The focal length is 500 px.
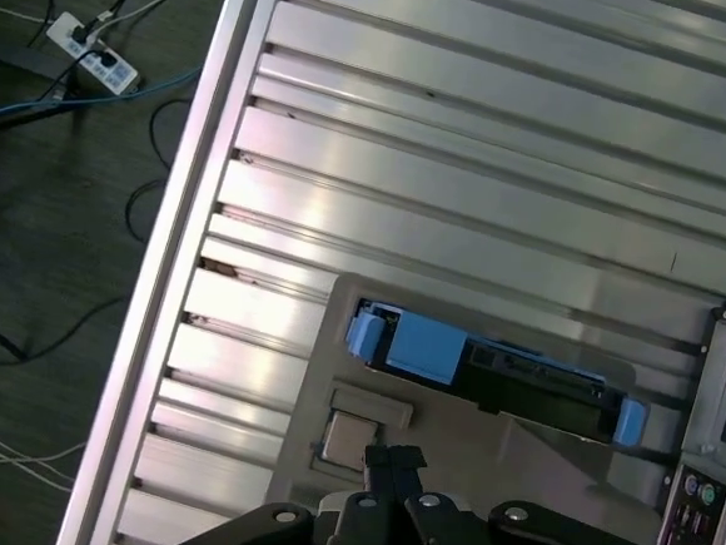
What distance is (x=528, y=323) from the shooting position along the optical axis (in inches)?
13.64

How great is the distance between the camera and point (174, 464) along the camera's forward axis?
1.117 ft

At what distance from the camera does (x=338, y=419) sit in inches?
12.88

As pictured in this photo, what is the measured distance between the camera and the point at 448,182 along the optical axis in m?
0.35

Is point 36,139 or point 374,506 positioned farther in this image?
point 36,139

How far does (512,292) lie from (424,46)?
0.19 metres

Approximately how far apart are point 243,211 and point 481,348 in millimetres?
218

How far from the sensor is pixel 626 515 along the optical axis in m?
0.34

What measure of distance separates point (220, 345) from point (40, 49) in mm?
1237

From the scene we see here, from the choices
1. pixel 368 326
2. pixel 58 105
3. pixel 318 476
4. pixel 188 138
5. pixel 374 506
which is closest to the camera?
pixel 374 506

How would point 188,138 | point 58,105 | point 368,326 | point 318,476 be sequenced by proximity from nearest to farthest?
point 368,326, point 318,476, point 188,138, point 58,105

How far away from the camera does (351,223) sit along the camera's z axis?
13.79 inches

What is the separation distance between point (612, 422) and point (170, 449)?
28.2cm

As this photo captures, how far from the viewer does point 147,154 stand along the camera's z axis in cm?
119.0

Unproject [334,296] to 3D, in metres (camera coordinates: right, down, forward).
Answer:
(-0.019, 0.016, 0.338)

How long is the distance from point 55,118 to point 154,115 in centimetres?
23.8

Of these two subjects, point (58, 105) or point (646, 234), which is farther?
point (58, 105)

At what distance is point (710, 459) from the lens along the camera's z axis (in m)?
0.32

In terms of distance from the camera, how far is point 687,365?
13.75 inches

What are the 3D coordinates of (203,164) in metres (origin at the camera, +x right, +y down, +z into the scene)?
(-0.115, -0.077, 0.356)

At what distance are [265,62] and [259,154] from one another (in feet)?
0.22

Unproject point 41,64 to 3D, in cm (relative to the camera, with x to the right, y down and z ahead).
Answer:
(-74.8, -48.5, 114.1)
